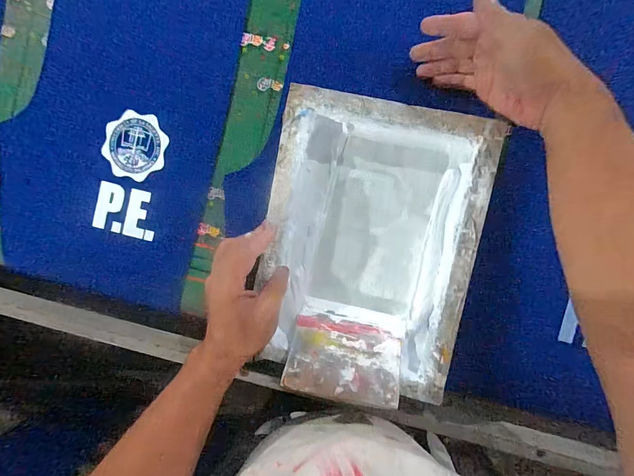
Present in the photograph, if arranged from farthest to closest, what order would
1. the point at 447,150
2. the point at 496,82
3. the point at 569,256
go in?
1. the point at 447,150
2. the point at 496,82
3. the point at 569,256

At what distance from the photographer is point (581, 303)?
0.311 metres

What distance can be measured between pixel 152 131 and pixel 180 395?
33.5cm

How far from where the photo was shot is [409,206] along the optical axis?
1.431ft

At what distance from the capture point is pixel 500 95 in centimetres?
37.9

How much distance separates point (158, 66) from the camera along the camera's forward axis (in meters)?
0.473

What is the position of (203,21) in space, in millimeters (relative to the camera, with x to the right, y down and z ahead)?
(-150, -286, 459)

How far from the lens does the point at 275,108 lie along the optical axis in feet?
1.493

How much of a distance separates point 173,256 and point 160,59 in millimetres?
268

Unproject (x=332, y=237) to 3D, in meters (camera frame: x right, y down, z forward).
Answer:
(0.020, -0.001, 0.449)

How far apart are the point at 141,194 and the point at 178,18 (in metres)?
0.239

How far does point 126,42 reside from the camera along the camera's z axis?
477 mm

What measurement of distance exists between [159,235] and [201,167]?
110 mm

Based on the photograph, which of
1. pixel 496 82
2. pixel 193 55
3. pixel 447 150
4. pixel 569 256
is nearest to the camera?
pixel 569 256

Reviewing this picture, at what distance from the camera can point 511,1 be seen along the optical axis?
0.415m

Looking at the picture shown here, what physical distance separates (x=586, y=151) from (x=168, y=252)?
1.580 ft

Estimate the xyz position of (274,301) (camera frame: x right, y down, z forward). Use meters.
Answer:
(-0.047, 0.071, 0.387)

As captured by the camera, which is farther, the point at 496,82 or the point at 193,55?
the point at 193,55

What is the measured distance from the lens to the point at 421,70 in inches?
16.74

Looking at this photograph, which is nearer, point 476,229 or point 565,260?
point 565,260

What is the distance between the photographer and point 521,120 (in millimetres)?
366

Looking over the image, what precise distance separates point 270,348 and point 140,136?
330 millimetres

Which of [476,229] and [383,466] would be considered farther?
[476,229]
